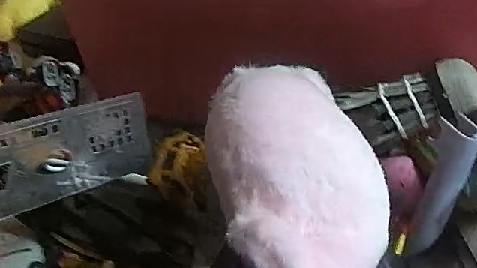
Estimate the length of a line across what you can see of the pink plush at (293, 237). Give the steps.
True span ≈ 3.5 cm
Edges: (228, 244), (388, 227)
Apparent span = √((388 − 228)² + (244 − 227)²) = 161 px
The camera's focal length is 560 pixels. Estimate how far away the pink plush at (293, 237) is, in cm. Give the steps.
Depth = focal length × true span ÷ apparent span = 560 × 3.5 ÷ 161 = 12.2 cm
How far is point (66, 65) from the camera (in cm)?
37.3
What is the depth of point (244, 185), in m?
0.116
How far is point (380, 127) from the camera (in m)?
0.239
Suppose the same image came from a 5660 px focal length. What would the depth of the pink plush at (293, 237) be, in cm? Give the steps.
Depth = focal length × true span ÷ apparent span = 5660 × 3.5 ÷ 161 = 123.0 cm
